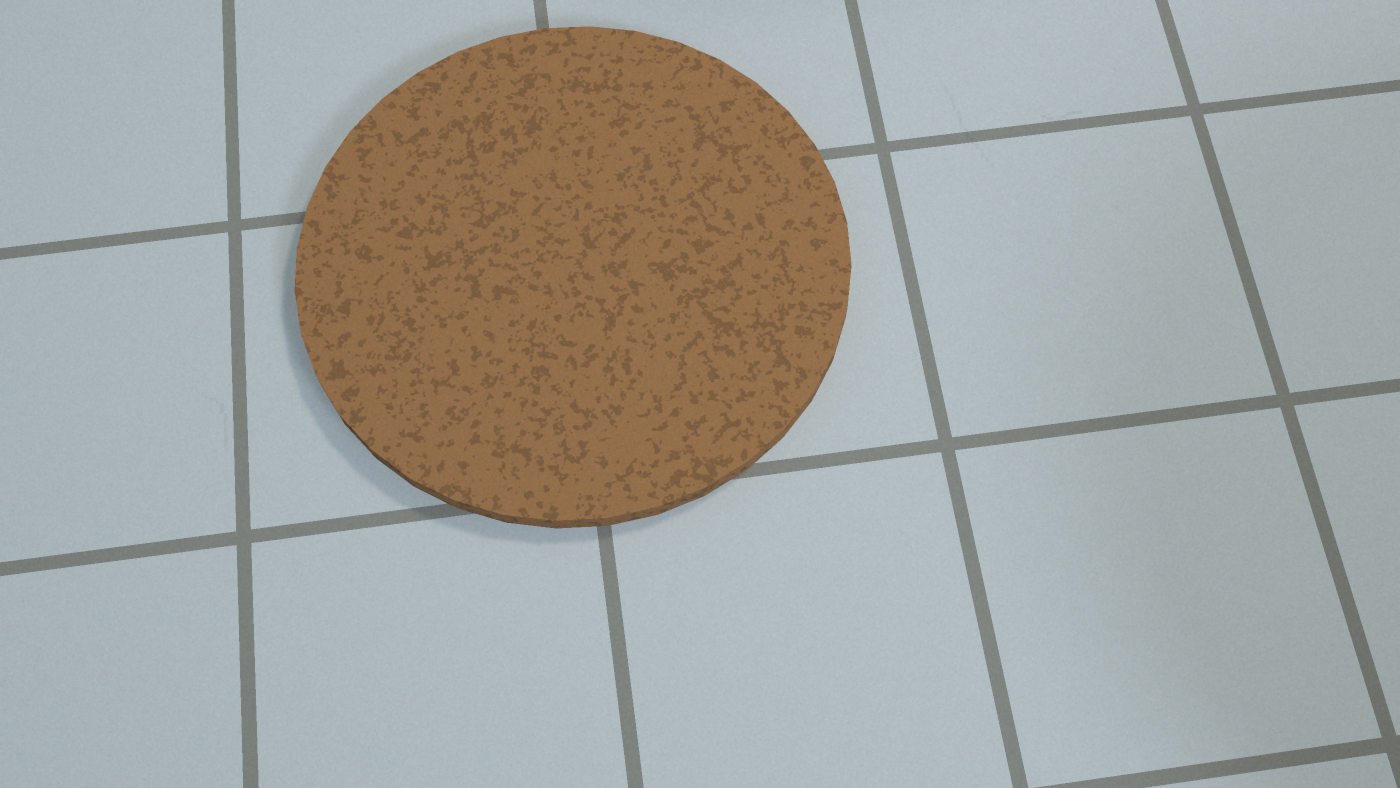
Prompt: What depth would a depth sensor at the camera report for the coaster at (573,276)?
Response: roughly 27.1 centimetres

Prompt: In this picture, how far from the camera is the spot at (395,121)?
Response: roughly 28.3 centimetres

Prompt: Camera-to-spot at (295,765) range?
Response: roughly 24.3 centimetres

Prompt: From this vantage point, how far off is the spot at (733,348)?
Response: roughly 26.6 centimetres

Prompt: How far does the spot at (443,486) lie from the point of view of this shot?
Response: roughly 25.6 centimetres

Prompt: For this image, determine the depth of the spot at (600,185).
Response: roughly 27.8 centimetres

Prompt: From the camera, how far is the spot at (503,340)?
Response: roughly 26.6 centimetres

